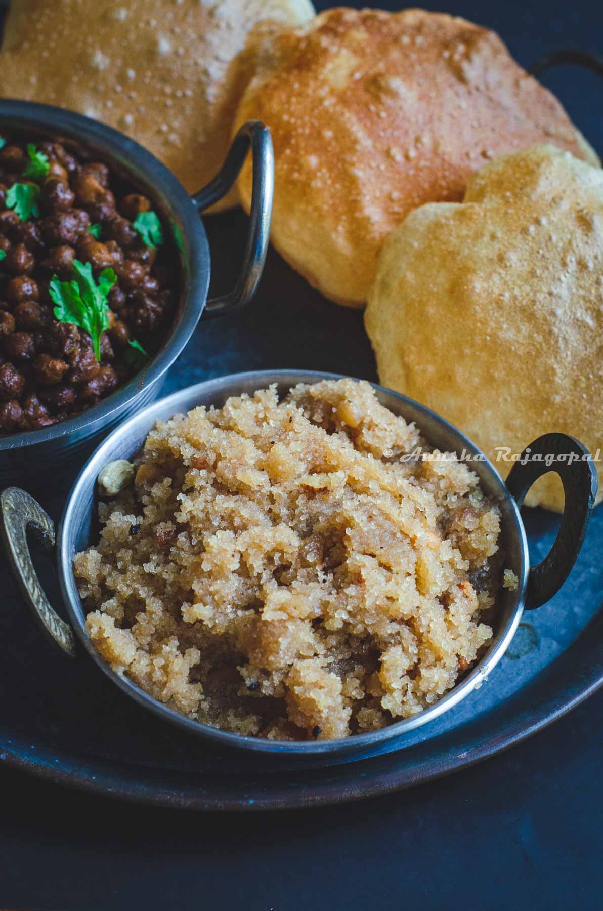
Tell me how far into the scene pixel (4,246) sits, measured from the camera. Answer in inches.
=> Around 13.8 inches.
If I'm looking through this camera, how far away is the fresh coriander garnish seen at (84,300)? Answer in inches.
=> Around 13.6 inches.
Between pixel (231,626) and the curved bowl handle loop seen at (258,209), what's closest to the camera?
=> Pixel (231,626).
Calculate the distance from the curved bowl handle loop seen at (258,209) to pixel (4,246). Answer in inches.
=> Around 3.0 inches.
